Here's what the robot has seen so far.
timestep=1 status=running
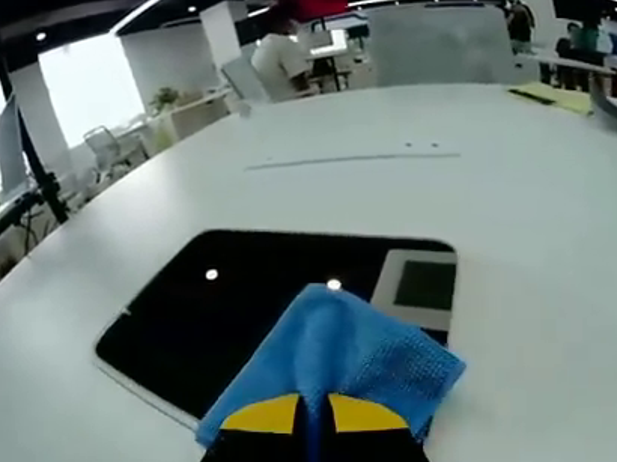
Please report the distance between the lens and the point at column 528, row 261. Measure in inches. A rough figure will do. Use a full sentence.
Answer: The point at column 528, row 261 appears at a camera distance of 7 inches.
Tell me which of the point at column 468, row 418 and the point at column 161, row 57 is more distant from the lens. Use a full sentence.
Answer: Checking the point at column 468, row 418 against the point at column 161, row 57, the farther from the camera turns out to be the point at column 161, row 57.
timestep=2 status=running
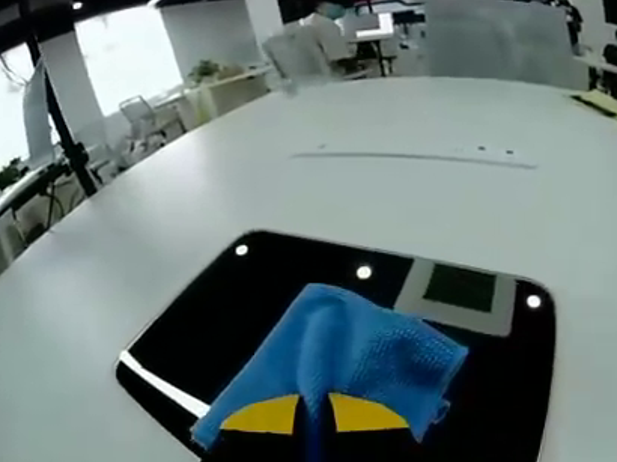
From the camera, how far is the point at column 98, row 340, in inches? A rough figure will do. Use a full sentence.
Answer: The estimated depth of the point at column 98, row 340 from the camera is 8 inches.
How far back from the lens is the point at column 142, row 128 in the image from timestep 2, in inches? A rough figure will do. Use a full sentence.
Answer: The camera depth at the point at column 142, row 128 in the image from timestep 2 is 135 inches.
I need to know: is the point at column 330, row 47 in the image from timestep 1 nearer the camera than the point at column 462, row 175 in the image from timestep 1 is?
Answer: no
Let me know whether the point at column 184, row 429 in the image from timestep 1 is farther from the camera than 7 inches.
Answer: no
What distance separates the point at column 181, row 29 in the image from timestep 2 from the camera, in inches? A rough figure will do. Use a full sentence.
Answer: From the lens, the point at column 181, row 29 in the image from timestep 2 is about 171 inches away.
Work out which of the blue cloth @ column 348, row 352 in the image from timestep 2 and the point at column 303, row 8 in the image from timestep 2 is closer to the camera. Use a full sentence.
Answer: Weighing the blue cloth @ column 348, row 352 in the image from timestep 2 against the point at column 303, row 8 in the image from timestep 2 for camera distance, the nearer is the blue cloth @ column 348, row 352 in the image from timestep 2.
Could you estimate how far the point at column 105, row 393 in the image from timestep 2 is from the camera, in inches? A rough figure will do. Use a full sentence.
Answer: From the lens, the point at column 105, row 393 in the image from timestep 2 is about 6 inches away.
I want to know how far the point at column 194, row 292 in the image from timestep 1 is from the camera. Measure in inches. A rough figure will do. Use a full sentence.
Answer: The point at column 194, row 292 in the image from timestep 1 lies at roughly 9 inches from the camera.
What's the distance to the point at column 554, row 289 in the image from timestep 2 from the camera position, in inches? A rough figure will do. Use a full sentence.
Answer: Looking through the camera, the point at column 554, row 289 in the image from timestep 2 is about 6 inches away.
